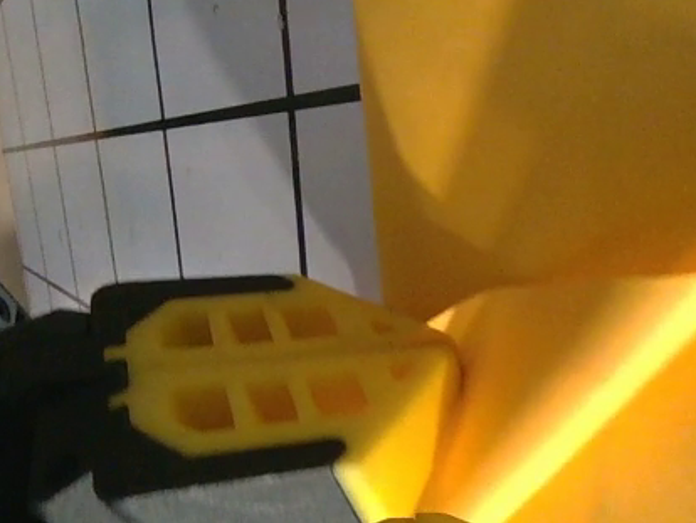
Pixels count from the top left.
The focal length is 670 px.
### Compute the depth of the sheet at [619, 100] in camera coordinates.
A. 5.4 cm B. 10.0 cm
B

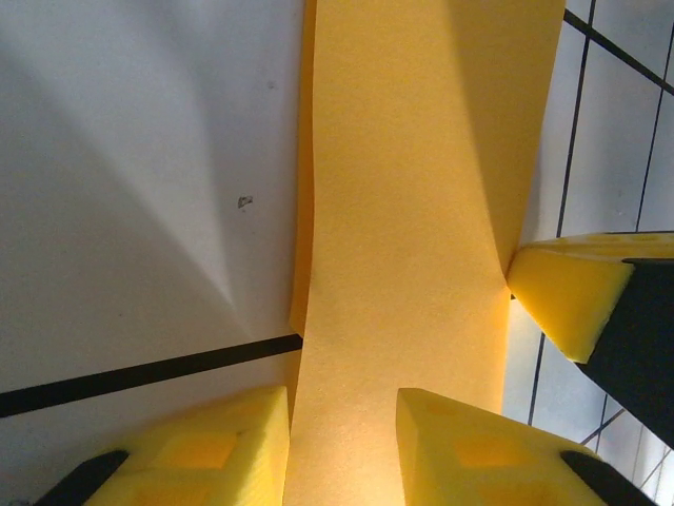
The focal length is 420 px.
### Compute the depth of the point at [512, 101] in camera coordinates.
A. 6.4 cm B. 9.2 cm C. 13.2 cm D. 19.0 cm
C

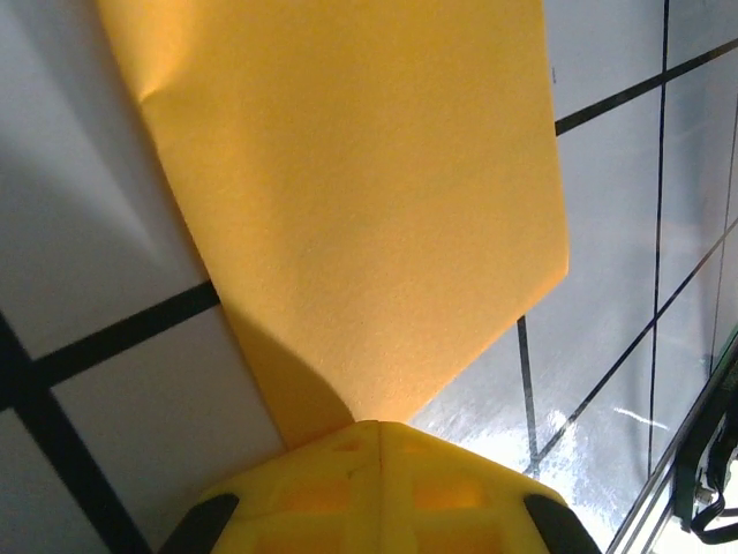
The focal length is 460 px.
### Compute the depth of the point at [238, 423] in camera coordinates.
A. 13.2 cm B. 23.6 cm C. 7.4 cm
C

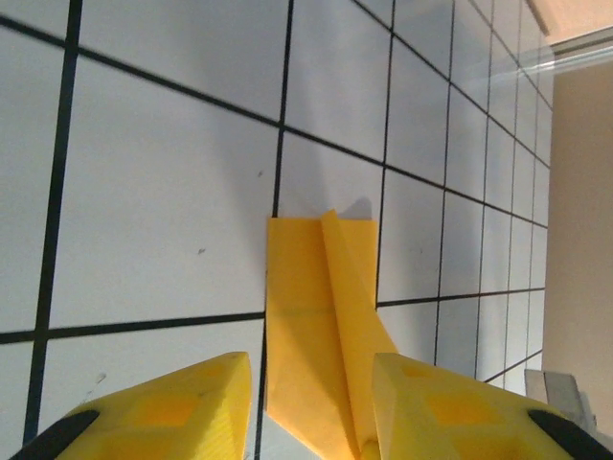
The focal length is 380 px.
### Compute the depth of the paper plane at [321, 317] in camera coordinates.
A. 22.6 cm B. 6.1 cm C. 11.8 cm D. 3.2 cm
A

